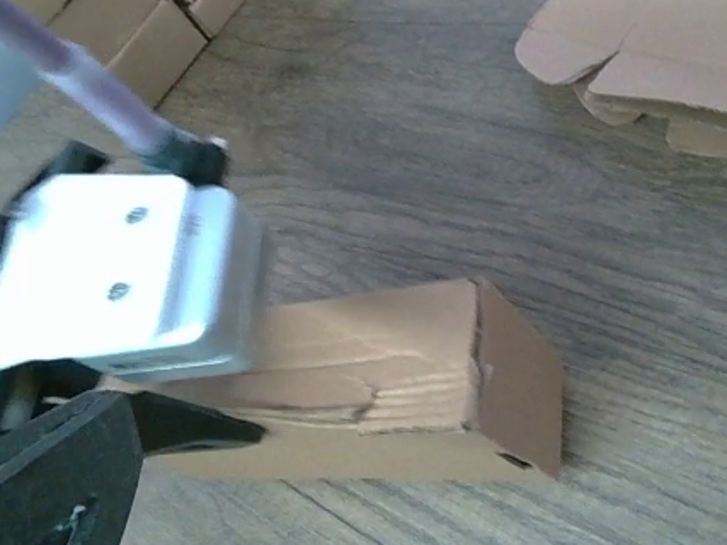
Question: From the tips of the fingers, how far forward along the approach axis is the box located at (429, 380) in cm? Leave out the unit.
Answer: 9.0

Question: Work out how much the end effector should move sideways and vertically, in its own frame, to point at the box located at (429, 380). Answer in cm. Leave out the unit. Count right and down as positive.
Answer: -0.3, 6.9

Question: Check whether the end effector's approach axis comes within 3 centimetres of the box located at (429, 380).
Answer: nope

